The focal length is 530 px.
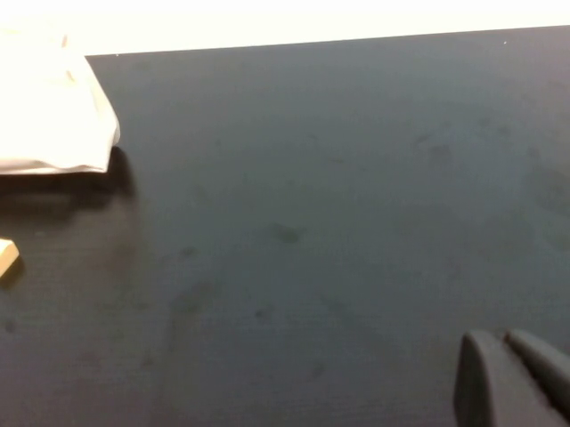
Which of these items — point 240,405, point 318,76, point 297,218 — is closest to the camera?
point 240,405

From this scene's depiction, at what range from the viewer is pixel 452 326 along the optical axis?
0.248 meters

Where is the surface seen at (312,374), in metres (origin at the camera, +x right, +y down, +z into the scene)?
(0.015, 0.066, 0.231)

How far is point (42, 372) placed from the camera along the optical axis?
0.759 ft

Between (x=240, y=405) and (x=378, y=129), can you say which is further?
(x=378, y=129)

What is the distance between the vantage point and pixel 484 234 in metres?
0.292

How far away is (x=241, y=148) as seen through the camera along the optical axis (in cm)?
35.1

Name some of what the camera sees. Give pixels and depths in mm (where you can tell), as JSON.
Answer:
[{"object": "case", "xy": [49, 116], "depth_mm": 321}, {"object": "eraser", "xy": [5, 256]}]

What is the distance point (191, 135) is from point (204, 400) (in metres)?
0.194

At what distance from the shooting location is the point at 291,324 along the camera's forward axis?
0.249m

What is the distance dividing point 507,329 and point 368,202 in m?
0.103

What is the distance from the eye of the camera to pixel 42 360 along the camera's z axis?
0.235m

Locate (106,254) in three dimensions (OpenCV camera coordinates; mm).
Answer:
(-89, 18, 281)

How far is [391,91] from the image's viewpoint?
0.406 meters

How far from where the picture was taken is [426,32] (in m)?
0.500

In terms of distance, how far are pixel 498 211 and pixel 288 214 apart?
11.9 centimetres

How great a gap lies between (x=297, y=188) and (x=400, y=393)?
5.48 inches

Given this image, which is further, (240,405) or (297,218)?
(297,218)
